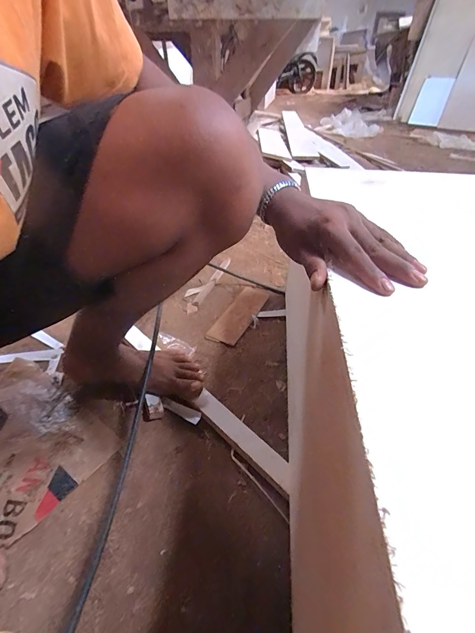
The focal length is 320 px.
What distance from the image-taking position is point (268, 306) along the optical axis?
76.8 cm

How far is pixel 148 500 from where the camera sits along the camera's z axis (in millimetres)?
433

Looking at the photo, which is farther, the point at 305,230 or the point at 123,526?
the point at 123,526

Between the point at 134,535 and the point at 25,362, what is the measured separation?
0.391 m

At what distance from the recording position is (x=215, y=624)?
34.0 cm

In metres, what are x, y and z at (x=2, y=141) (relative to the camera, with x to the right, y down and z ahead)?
(-0.141, -0.105, 0.192)

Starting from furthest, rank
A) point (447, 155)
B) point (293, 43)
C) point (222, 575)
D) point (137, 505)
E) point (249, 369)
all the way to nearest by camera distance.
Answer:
point (447, 155)
point (293, 43)
point (249, 369)
point (137, 505)
point (222, 575)

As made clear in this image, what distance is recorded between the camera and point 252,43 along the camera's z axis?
1.543 m

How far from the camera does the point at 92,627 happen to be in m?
0.337

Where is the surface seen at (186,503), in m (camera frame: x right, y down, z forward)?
(-0.069, 0.254, 0.434)

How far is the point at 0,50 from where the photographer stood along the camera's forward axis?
17.6 cm

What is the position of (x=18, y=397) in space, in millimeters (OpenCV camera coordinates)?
(-375, 138, 548)

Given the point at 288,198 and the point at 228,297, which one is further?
the point at 228,297

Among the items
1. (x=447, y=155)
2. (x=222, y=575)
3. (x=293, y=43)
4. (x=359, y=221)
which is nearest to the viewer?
(x=359, y=221)

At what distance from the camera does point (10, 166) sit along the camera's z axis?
0.664ft

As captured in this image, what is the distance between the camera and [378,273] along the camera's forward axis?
0.276m

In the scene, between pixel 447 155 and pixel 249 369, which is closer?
pixel 249 369

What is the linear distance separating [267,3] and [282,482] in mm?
1714

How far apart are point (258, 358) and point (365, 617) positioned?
0.400 m

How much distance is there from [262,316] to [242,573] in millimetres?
481

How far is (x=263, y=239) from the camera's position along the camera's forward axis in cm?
108.4

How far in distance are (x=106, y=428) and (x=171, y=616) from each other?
263mm

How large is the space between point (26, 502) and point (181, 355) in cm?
30.0
